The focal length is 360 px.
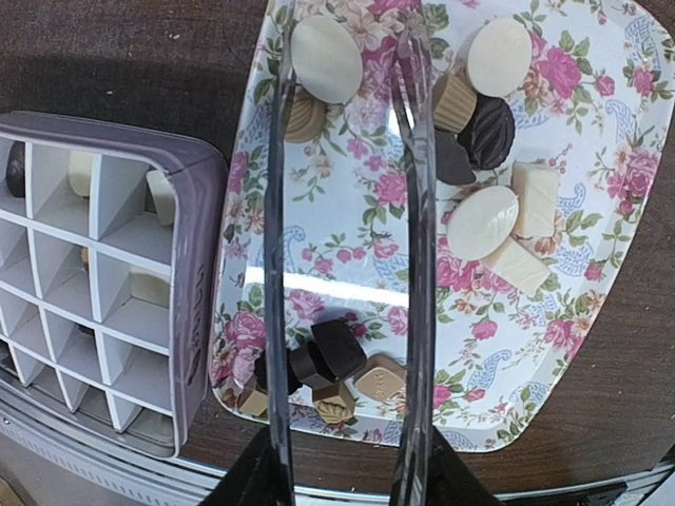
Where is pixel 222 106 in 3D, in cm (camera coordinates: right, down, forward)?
(-5.9, -7.0, 15.8)

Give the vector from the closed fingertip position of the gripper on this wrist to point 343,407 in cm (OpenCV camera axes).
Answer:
(-0.1, 3.8, 10.6)

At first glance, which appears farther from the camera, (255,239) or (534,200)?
(255,239)

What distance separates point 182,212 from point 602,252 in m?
0.217

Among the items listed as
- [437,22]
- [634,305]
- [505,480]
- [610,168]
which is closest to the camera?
[437,22]

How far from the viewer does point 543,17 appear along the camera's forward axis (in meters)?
0.131

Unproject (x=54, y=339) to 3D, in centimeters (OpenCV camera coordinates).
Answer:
(-16.7, 5.2, 15.7)

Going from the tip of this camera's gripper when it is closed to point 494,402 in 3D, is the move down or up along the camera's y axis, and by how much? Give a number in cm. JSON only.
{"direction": "down", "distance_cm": 5.0}

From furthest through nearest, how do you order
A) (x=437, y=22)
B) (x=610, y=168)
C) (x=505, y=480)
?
(x=505, y=480), (x=610, y=168), (x=437, y=22)

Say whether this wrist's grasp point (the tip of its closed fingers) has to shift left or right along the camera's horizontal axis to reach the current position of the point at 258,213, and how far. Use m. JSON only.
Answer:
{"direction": "left", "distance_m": 0.043}

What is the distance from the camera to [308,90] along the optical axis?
0.454 ft

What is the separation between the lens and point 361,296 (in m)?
0.186

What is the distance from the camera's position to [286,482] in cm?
7.7

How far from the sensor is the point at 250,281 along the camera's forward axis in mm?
186

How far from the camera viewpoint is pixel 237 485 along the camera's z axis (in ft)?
0.204

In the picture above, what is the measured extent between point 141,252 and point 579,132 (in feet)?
0.714

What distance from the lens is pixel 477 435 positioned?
222 millimetres

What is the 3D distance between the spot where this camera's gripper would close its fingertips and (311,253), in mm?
102

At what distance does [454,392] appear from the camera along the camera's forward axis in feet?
0.696

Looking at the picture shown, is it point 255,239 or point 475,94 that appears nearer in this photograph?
point 475,94

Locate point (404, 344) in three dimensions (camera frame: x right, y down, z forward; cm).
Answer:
(3.5, 5.3, 19.7)

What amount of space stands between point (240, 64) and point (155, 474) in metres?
0.359

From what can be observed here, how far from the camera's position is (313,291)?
7.32 inches

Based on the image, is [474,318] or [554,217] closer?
[554,217]

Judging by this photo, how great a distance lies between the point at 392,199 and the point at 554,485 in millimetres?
358

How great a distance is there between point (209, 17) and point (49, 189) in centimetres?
11.6

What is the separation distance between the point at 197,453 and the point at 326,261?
0.708 feet
